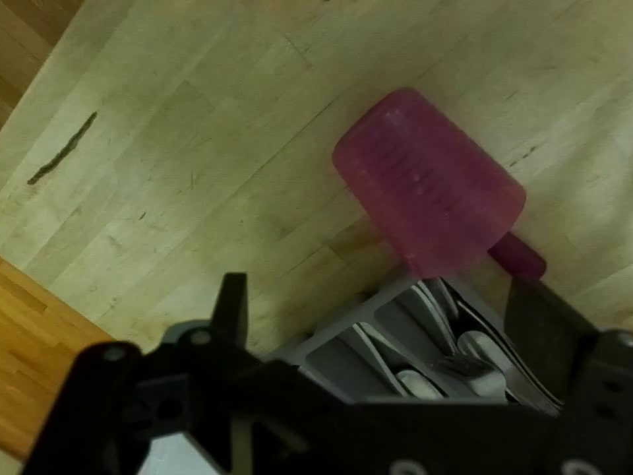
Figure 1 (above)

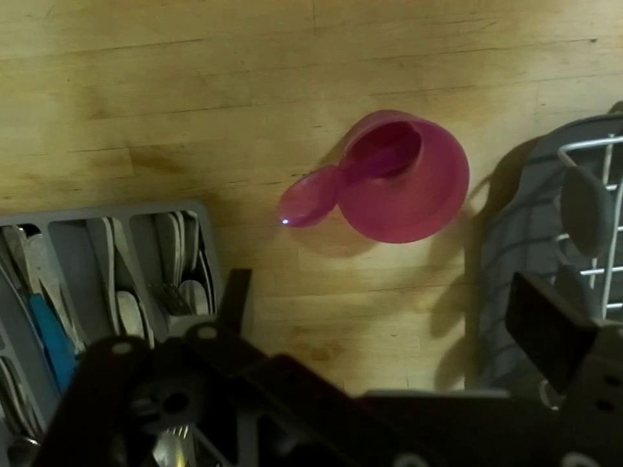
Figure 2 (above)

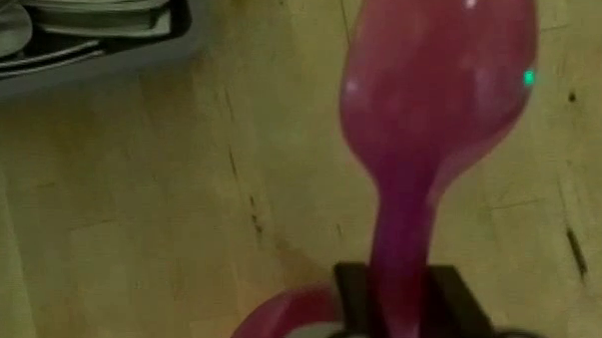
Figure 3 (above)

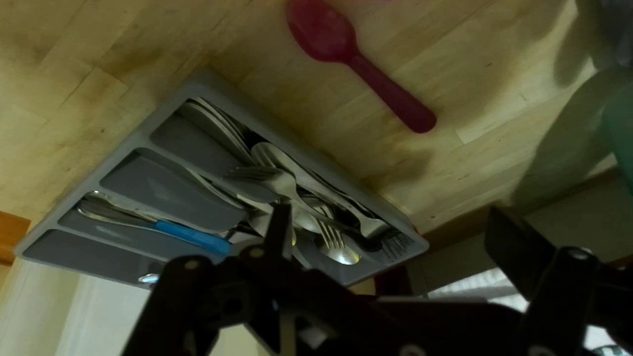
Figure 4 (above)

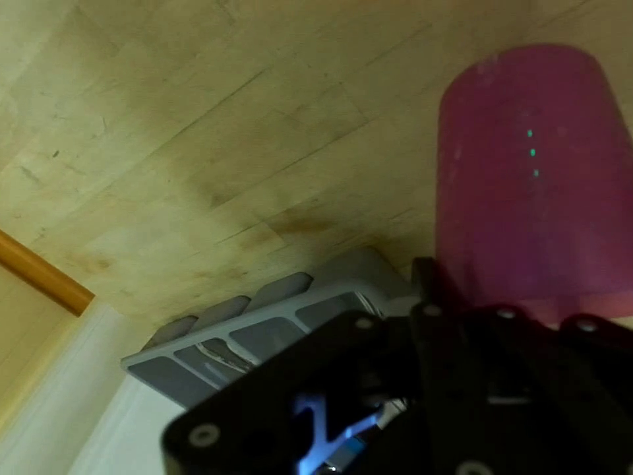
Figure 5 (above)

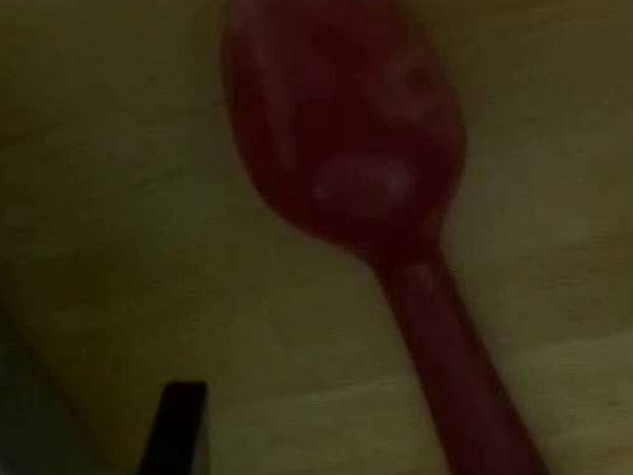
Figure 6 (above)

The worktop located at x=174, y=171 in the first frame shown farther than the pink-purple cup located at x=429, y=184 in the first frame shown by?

Approx. 0.080 m.

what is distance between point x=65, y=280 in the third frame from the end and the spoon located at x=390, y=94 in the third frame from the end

Approx. 1.449 m.

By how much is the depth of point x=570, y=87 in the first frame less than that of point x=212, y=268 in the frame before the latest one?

0.079 m.

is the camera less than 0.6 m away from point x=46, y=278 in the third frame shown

Yes.

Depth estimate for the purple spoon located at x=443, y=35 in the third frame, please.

Approx. 0.150 m.

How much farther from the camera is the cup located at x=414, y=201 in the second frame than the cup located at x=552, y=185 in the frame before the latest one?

0.194 m.

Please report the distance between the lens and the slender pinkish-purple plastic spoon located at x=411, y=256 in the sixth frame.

Approx. 0.158 m.

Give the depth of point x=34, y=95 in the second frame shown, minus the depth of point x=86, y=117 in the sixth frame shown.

0.195 m.

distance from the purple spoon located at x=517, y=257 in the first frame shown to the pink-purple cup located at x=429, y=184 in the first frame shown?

Approx. 0.119 m.

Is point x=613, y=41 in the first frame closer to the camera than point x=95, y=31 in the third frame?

Yes.

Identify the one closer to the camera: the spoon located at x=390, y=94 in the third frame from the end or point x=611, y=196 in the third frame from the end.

The spoon located at x=390, y=94 in the third frame from the end.

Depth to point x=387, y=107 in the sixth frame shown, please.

Approx. 0.139 m.

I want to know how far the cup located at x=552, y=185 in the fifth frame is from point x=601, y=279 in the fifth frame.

Approx. 0.030 m.

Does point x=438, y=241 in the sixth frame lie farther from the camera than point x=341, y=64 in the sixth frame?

Yes.

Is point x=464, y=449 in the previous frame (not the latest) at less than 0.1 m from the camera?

Yes.

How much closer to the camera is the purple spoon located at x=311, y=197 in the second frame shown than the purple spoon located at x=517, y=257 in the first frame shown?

0.082 m.

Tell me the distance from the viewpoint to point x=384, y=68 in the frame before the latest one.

Approx. 0.207 m.

